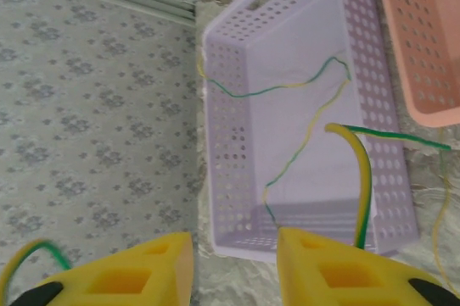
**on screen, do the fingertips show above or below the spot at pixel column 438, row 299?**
above

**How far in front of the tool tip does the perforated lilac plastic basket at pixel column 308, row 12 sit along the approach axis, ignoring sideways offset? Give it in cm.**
40.7 cm

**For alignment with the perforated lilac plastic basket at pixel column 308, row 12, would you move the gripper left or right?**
right

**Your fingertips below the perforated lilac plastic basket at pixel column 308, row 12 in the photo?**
yes

